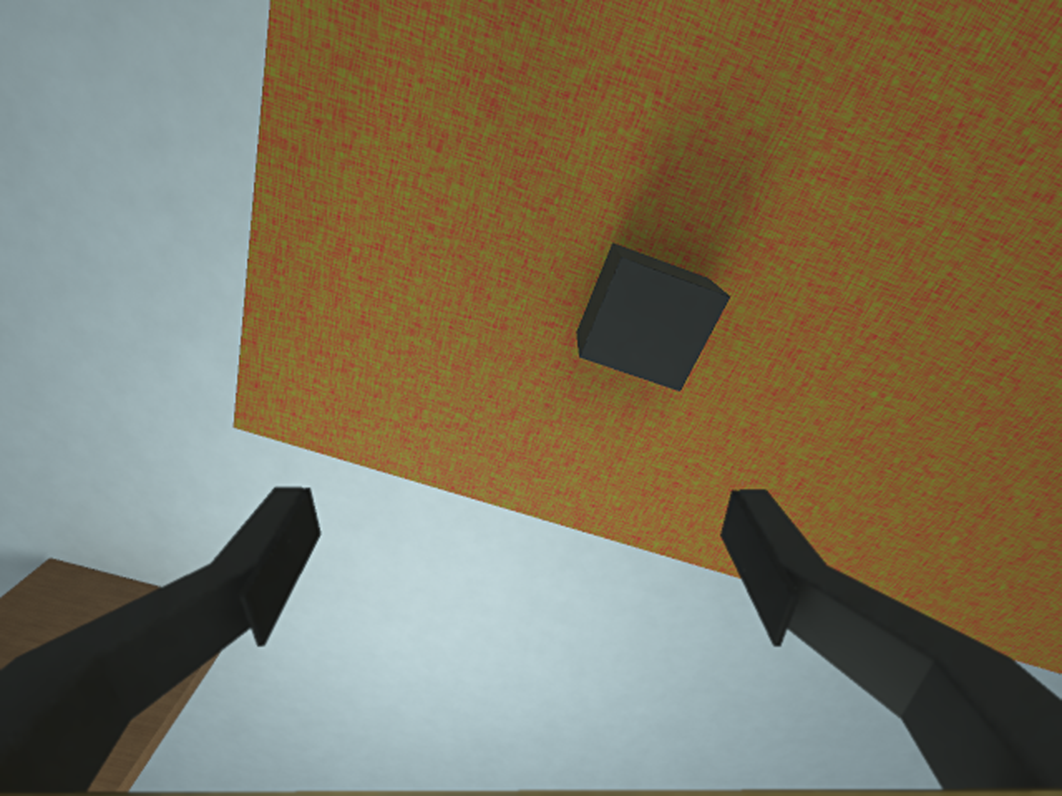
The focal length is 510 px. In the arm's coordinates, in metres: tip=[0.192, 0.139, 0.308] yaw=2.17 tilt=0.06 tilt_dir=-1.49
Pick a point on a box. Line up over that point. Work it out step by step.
Box: at (649, 317)
Spot straight below the gripper: (546, 244)
Offset right in the picture ≈ 0.084 m
Offset up in the picture ≈ -0.043 m
Picture right, in the arm's axes = (cos(yaw), sin(yaw)) = (cos(2.17), sin(2.17)) = (-0.564, 0.826)
Picture up, in the arm's axes = (-sin(yaw), cos(yaw)) = (-0.826, -0.564)
Move = offset right × picture right + offset up × picture up = 0.084 × (-0.564, 0.826) + (-0.043) × (-0.826, -0.564) = (-0.012, 0.094) m
New position = tip + move = (0.192, 0.139) + (-0.012, 0.094) = (0.180, 0.233) m
Length of the move = √((-0.012)² + 0.094²) = 0.095 m
Lined up before the move (within 0.02 m)? 0.095 ≥ 0.02, so no
